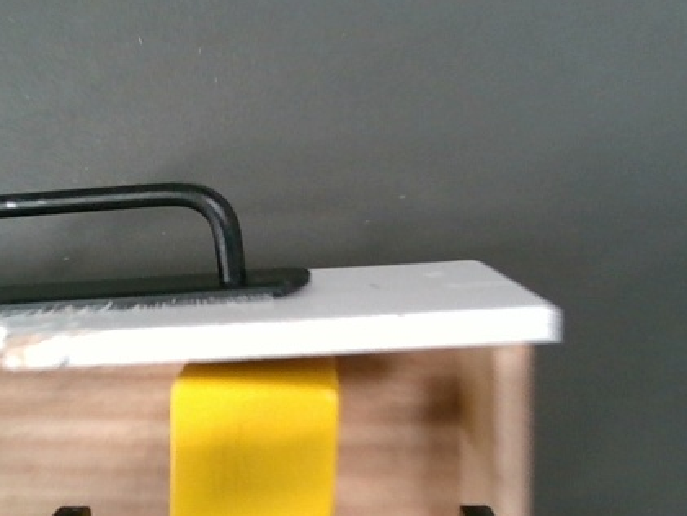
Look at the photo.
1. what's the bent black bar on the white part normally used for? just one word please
pulling
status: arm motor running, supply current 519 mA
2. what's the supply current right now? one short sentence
the supply current is 519 mA.
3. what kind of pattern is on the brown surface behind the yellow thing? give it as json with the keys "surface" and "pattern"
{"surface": "brown", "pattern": "wood grain streaks"}
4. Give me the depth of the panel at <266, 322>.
162 millimeters
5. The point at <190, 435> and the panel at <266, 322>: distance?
43 millimeters
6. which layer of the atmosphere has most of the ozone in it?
the stratosphere
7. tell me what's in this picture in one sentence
a wooden drawer with a white front and a black handle has a yellow block in it, all against a dark grey surface.
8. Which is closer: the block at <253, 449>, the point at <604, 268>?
the block at <253, 449>
